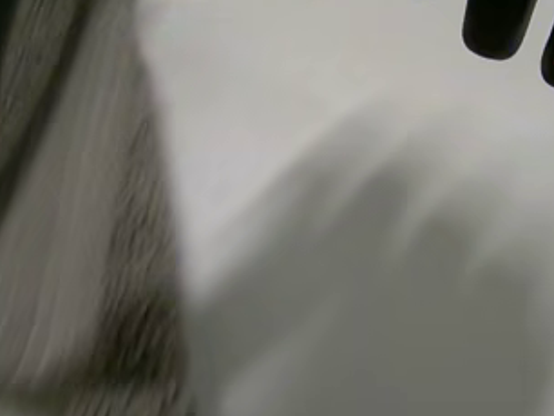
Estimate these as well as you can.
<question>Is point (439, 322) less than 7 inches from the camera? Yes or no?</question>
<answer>No.</answer>
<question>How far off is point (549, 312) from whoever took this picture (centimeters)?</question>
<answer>30.9 centimeters.</answer>
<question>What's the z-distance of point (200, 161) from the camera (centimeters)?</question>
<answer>34.0 centimeters.</answer>
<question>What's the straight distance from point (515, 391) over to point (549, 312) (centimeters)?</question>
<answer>4.4 centimeters.</answer>
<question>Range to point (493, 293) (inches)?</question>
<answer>12.3 inches.</answer>
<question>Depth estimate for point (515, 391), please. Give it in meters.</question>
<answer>0.285 meters.</answer>
